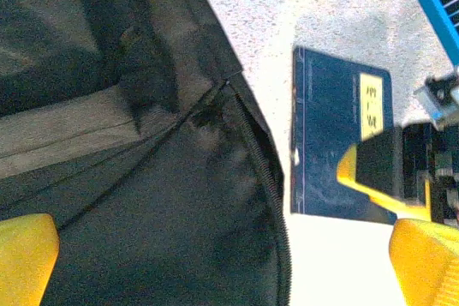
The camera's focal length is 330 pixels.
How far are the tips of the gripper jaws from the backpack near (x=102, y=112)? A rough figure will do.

13 centimetres

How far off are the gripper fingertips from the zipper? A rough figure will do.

16 centimetres

